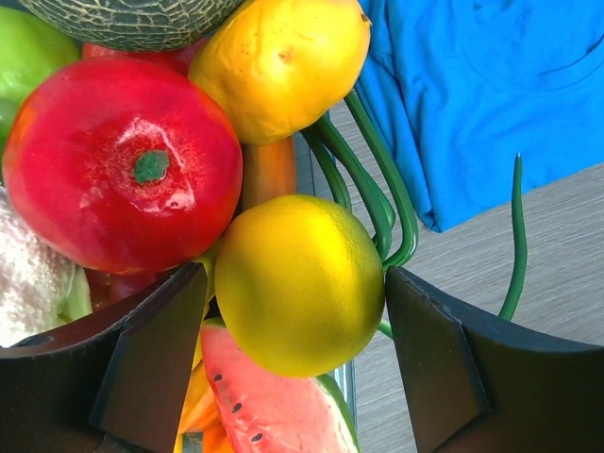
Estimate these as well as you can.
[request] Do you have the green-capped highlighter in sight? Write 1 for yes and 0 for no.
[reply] 0
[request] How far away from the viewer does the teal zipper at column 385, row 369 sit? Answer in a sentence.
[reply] I'd need a view that shows the teal zipper, and this one doesn't.
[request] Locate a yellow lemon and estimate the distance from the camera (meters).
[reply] column 300, row 284, 0.124 metres
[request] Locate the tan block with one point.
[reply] I don't see the tan block anywhere in the frame.
